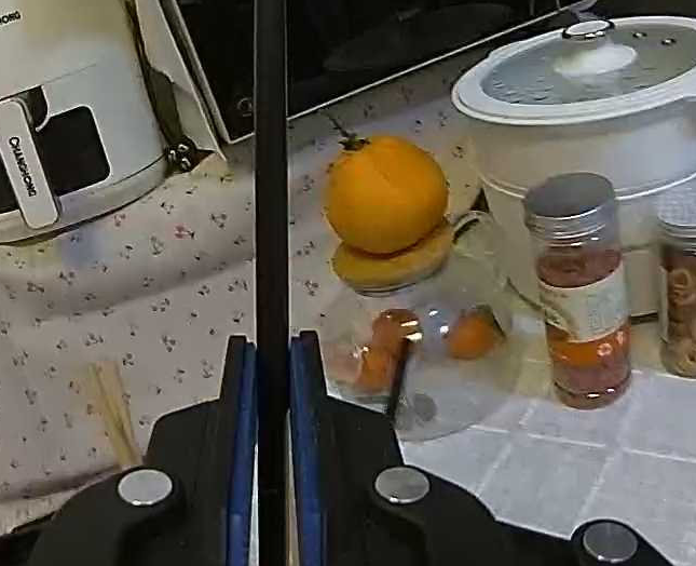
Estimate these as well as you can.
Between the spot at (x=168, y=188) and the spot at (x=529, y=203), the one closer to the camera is the spot at (x=529, y=203).
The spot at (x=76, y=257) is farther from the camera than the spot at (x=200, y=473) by 51cm.
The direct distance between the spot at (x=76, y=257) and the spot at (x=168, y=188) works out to 12cm.
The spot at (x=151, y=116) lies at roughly 65cm from the camera.
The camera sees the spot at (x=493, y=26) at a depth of 61cm.
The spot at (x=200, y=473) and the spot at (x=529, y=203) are 33cm apart.
